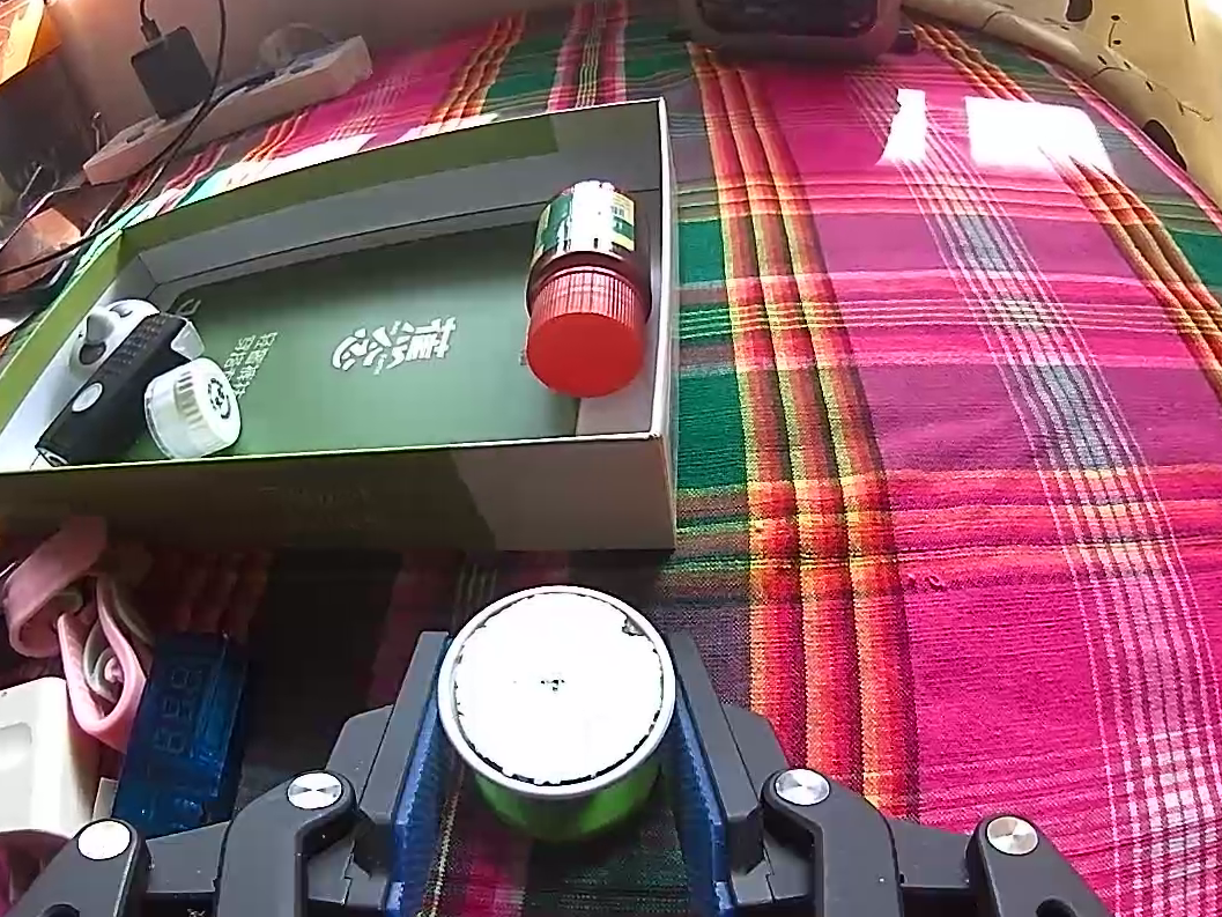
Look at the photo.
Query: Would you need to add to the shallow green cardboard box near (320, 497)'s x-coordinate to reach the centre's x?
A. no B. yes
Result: B. yes
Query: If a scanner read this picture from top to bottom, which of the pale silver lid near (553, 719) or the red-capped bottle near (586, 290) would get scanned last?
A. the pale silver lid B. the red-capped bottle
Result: A. the pale silver lid
